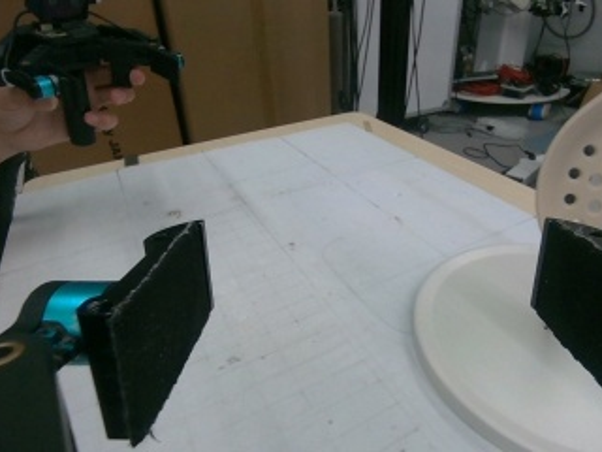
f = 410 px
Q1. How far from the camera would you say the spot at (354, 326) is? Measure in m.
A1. about 0.308 meters

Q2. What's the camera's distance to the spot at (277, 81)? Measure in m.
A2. about 2.083 meters

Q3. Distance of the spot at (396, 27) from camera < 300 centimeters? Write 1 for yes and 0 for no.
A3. 1

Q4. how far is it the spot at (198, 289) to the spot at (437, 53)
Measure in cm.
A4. about 290.3 centimeters

